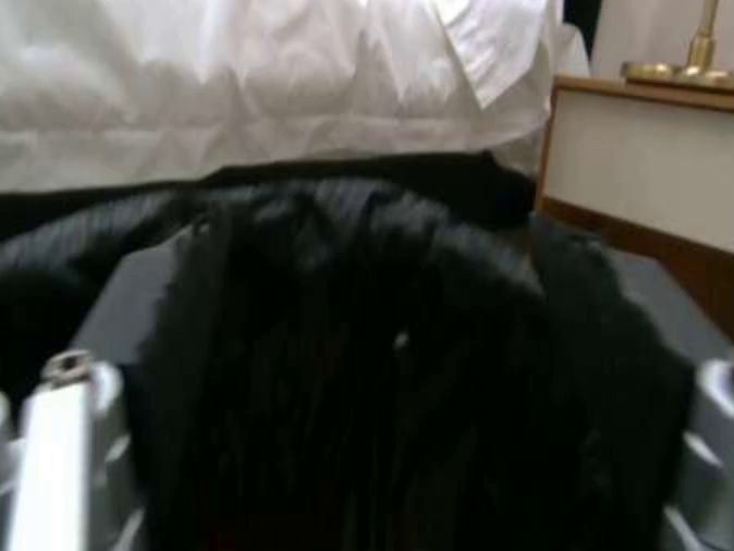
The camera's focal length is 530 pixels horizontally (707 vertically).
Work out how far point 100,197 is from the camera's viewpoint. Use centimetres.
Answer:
It's 49.7 centimetres away.
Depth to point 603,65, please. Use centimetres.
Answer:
127.3 centimetres, roughly.
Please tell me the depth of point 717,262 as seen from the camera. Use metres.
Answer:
It's roughly 0.933 metres from the lens.
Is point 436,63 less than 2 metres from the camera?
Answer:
Yes.
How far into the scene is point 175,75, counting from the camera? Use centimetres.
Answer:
Maybe 50.3 centimetres.
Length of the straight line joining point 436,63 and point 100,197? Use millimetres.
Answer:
Around 495 millimetres, point to point.
